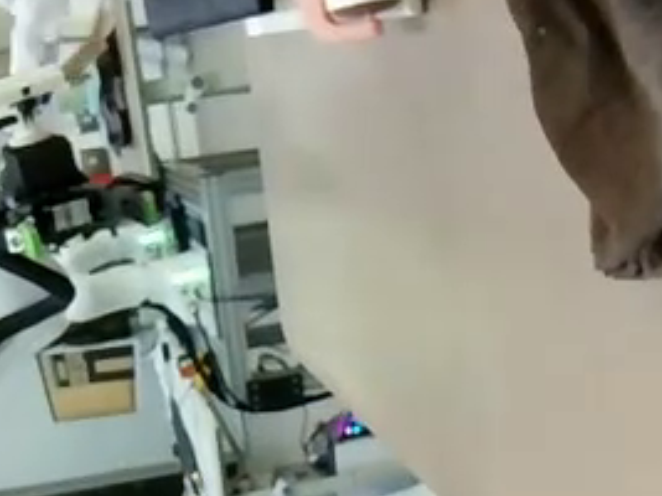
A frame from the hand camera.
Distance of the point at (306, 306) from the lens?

around 0.91 meters

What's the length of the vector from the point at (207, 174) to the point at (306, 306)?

around 1.52 meters

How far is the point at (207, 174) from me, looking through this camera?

around 2.37 meters

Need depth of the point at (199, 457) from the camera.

around 2.48 meters

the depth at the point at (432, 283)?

around 0.59 meters

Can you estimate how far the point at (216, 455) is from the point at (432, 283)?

around 1.88 meters

